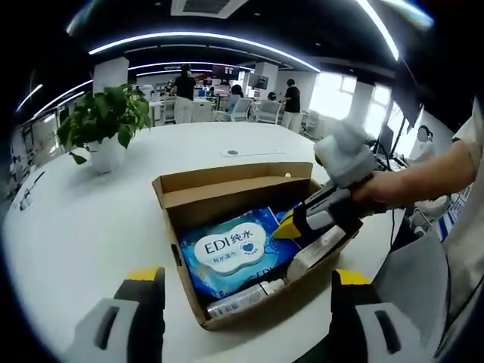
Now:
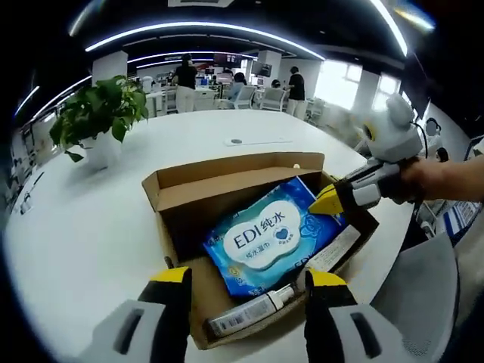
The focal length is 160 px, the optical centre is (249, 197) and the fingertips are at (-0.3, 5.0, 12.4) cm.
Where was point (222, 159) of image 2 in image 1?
[220, 168]
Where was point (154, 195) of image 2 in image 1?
[160, 196]
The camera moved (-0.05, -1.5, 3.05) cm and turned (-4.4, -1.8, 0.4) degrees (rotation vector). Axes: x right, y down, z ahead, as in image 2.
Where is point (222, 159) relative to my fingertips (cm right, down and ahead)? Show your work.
Same point in image 1: (220, 168)
Lens distortion: small
With the camera's turn undone = (220, 168) rotated by (4.4, 1.8, -0.4) degrees = (224, 155)
Shift in y = 155 - 159 = -4 px, too small to triangulate
Depth: about 34.1 cm
Right of the camera: about -5.9 cm
Down from the camera: about -8.4 cm
From the fingertips = (right, down, depth) - fingertips = (-5.9, -8.4, 34.1) - (-0.3, 5.0, 12.4) = (-5.6, -13.4, 21.7) cm
Would the fingertips close on that exact spot? no
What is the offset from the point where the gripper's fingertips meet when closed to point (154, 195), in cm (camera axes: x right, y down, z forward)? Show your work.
Same point in image 1: (160, 196)
Lens distortion: large, but it has little effect on this depth
With the camera's turn undone = (160, 196) rotated by (4.4, 1.8, -0.4) degrees = (166, 184)
Shift in x = 166 - 154 = 12 px
Pixels from centre = 166 - 249 = -83 px
Depth = (focal length * move right - pixels from centre * move ahead) / shift = (160 * (-0.05) - (-83) * 3.05) / 12 = (-8 - (-253.15)) / 12 = 245.15 / 12 = 20.4 cm
Right of the camera: about -13.9 cm
Down from the camera: about -0.3 cm
From the fingertips = (right, down, depth) - fingertips = (-13.9, -0.3, 20.4) - (-0.3, 5.0, 12.4) = (-13.6, -5.3, 8.0) cm
Would the fingertips close on that exact spot? no
